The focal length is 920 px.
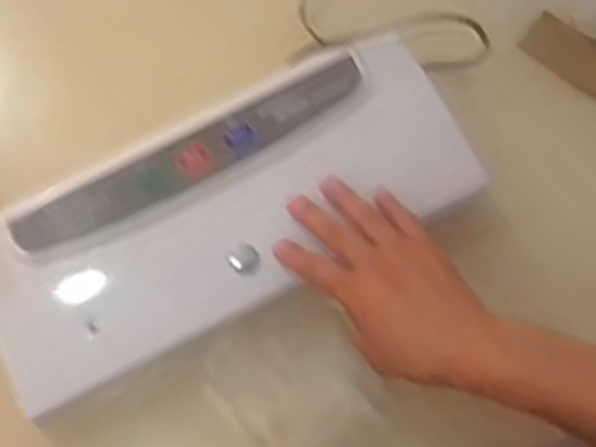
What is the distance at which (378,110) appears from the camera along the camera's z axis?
2.258 ft

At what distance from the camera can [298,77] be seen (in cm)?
67.9

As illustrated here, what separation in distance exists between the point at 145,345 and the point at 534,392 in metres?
0.267

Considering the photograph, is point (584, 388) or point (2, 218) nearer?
point (584, 388)

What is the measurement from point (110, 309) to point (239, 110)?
0.171 meters

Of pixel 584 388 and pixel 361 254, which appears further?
pixel 361 254

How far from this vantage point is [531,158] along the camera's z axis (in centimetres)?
76.3

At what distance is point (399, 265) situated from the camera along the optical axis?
631mm

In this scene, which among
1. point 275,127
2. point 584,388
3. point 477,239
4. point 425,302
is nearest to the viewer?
point 584,388

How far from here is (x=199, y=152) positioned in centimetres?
67.0

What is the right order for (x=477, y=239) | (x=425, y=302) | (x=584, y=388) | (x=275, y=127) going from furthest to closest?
(x=477, y=239) > (x=275, y=127) > (x=425, y=302) > (x=584, y=388)

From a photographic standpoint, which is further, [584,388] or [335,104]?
[335,104]

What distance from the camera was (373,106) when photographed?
688 millimetres

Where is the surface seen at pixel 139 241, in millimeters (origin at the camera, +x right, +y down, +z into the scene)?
(-115, 13, 664)

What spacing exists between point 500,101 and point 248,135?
0.223m

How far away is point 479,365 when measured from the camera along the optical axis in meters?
0.589

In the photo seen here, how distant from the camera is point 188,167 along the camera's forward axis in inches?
26.34

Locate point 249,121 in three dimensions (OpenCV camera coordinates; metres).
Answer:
(-0.036, -0.075, 0.678)

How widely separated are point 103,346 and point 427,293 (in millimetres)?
229

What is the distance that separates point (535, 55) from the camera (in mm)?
777

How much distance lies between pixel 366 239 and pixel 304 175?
2.86 inches

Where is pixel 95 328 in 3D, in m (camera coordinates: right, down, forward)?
(-0.144, 0.074, 0.655)

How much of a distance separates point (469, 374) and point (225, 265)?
19.3 centimetres
